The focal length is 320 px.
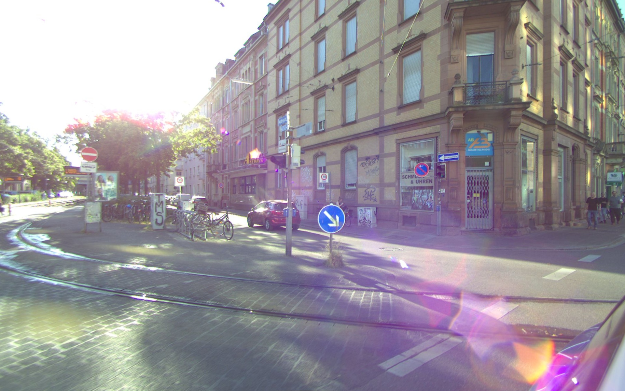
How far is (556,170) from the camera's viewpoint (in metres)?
14.6

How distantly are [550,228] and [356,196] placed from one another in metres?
8.96

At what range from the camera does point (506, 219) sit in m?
12.6

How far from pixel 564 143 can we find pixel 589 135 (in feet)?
10.4

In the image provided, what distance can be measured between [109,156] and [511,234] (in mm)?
33942

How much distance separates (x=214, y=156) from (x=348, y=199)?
29.2m

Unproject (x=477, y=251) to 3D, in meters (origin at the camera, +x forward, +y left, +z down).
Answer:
(9.22, -4.82, 1.65)

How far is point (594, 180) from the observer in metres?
20.8

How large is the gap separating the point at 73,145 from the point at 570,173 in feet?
139

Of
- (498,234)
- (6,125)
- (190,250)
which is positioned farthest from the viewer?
(6,125)

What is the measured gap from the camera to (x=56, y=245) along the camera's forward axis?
9743 mm

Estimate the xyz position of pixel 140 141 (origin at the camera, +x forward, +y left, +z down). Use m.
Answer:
(27.24, 14.12, -4.07)

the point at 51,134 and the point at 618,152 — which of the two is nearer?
the point at 618,152

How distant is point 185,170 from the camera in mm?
61497

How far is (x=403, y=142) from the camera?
15.3 metres

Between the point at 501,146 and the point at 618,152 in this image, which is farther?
the point at 618,152

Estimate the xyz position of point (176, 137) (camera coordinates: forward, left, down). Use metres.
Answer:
(28.03, 11.41, -4.54)

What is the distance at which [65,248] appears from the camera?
932 centimetres

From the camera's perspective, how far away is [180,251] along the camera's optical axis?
358 inches

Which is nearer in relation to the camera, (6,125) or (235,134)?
(235,134)

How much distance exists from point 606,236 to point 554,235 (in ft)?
4.82

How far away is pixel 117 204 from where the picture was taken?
1918 centimetres

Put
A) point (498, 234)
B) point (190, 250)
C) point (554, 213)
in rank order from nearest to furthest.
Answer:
point (190, 250) → point (498, 234) → point (554, 213)
